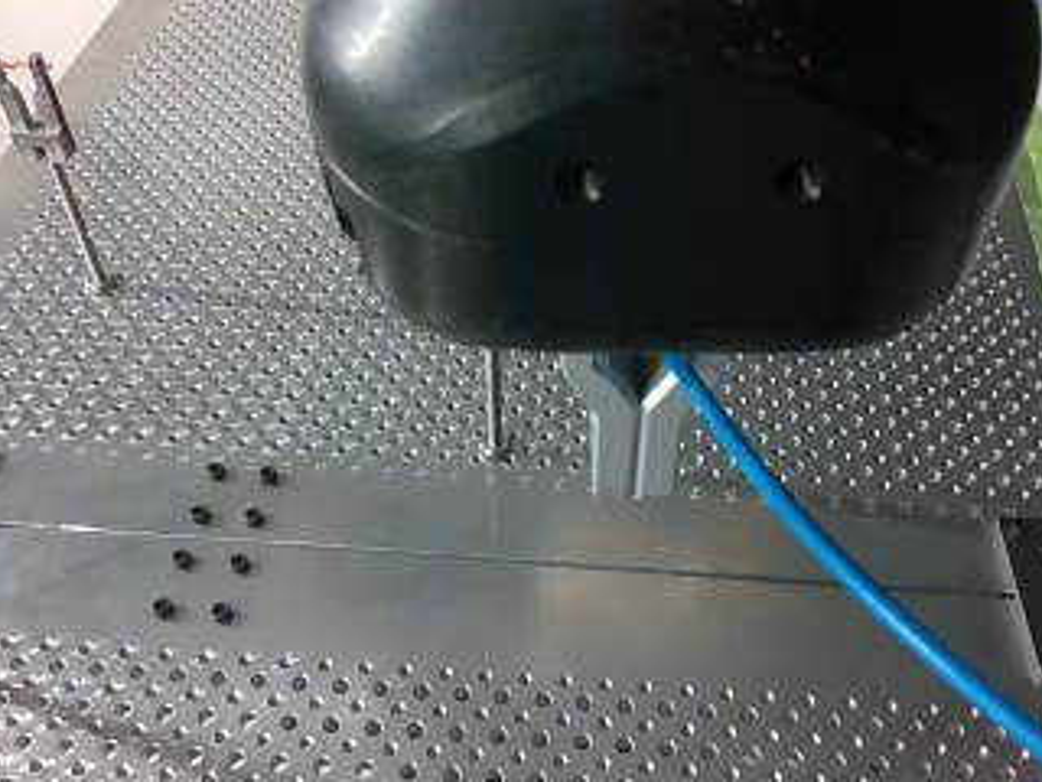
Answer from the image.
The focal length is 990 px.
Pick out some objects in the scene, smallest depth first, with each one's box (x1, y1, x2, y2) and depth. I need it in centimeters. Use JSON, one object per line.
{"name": "metal post", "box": [482, 349, 508, 463], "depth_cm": 58.9}
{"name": "metal post", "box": [49, 160, 111, 293], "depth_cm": 67.2}

